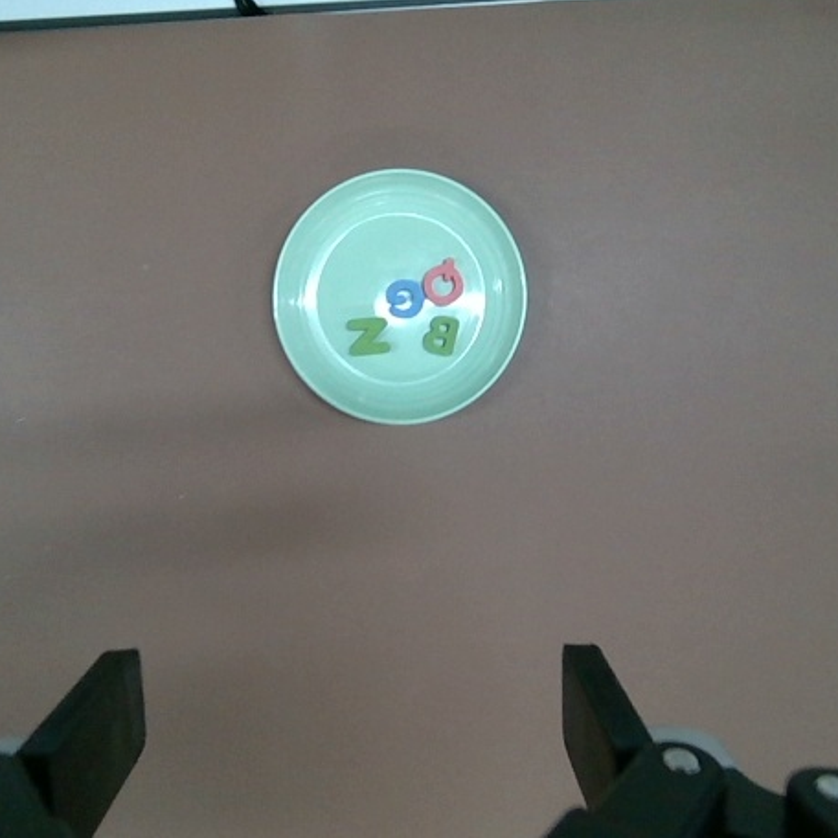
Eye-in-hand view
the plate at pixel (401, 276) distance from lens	56.8 cm
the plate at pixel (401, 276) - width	19.6 cm
